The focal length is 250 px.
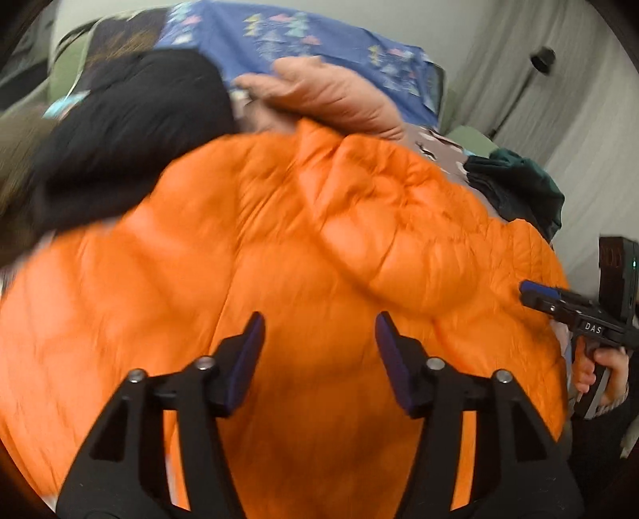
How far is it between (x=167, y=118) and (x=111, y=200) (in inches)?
3.37

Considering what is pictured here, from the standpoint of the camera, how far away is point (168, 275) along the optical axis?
0.138 metres

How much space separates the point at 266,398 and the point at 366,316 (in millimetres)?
90

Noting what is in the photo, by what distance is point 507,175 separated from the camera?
0.408m

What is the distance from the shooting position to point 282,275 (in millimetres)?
171

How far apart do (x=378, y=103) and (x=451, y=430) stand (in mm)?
311

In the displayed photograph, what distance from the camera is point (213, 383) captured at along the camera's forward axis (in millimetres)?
67

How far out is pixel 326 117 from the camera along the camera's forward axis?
0.830 feet

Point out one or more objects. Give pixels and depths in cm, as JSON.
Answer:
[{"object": "dark green garment", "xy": [519, 187], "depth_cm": 40.4}, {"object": "large orange puffer jacket", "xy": [279, 248], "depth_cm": 18.5}, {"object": "black garment", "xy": [132, 132], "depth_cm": 13.4}]

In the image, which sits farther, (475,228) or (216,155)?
(475,228)

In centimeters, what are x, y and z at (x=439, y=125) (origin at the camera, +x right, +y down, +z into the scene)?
(70.1, -75.0, 117.0)

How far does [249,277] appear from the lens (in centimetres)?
16.3

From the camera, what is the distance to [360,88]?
9.32 inches

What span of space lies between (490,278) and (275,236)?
0.875 feet

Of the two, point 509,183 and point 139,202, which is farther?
point 509,183

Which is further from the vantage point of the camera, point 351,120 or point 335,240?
point 351,120

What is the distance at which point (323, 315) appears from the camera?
16.1 centimetres

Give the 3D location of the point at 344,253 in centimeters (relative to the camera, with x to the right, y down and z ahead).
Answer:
(1.8, 0.0, 17.9)
